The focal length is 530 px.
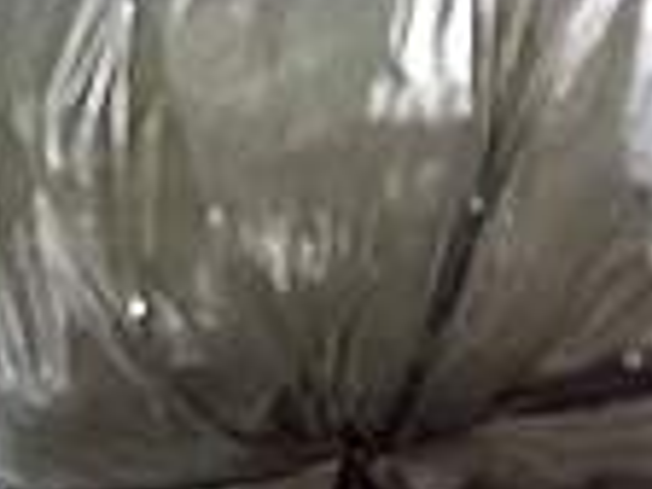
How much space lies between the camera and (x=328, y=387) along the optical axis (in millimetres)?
146

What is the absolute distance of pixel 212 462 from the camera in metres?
0.158

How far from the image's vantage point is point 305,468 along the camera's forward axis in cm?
16.3

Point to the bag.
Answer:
(259, 241)

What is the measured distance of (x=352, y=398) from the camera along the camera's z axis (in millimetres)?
148

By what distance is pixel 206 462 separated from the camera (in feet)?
0.520

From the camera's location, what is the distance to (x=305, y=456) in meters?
0.160

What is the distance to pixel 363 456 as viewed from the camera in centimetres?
16.2

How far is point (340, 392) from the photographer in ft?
0.481
